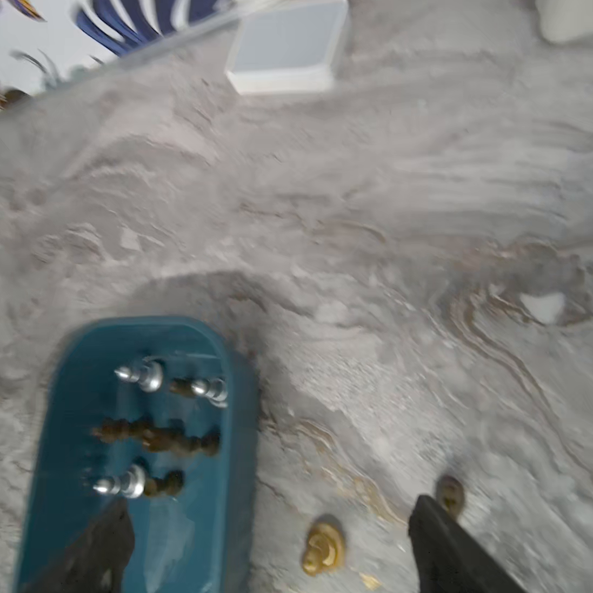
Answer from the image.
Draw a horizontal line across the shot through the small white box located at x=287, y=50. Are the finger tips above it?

no

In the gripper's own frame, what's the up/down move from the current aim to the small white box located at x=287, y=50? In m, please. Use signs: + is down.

-0.139

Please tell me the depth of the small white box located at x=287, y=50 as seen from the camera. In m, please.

0.328

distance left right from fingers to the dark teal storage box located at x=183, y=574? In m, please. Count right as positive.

-0.068

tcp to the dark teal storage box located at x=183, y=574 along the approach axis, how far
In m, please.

0.096

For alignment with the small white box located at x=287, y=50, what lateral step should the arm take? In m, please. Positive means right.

0.010

